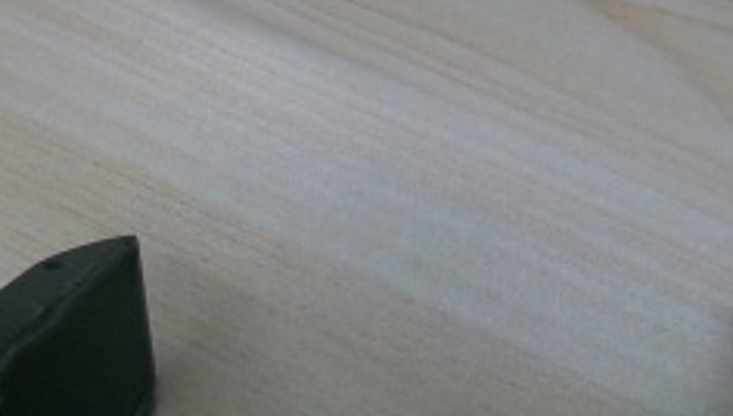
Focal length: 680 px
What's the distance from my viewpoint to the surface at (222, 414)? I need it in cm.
9.6 cm

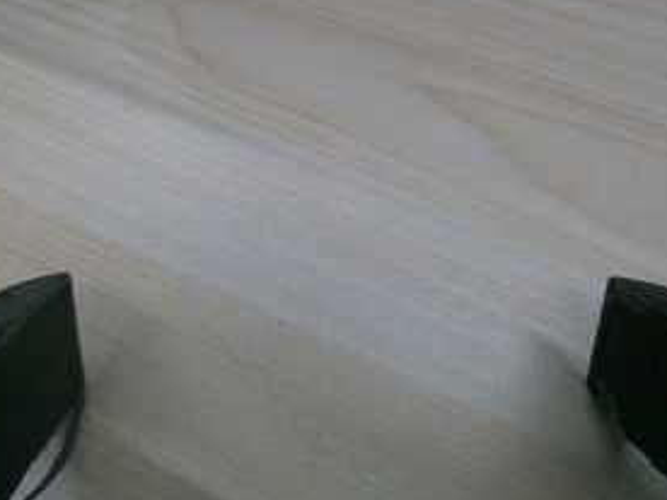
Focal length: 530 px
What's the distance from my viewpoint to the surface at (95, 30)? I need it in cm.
13.5 cm

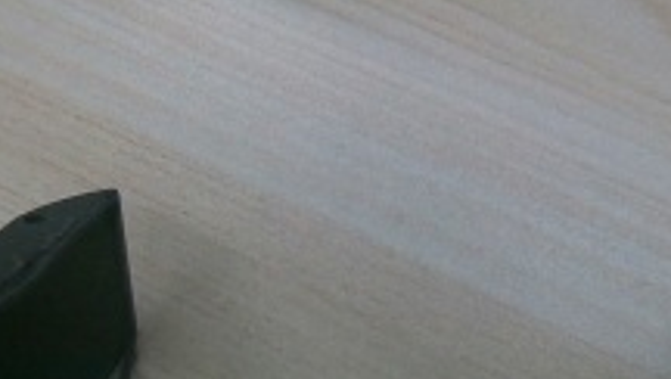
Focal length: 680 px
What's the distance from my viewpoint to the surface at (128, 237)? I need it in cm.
10.6 cm

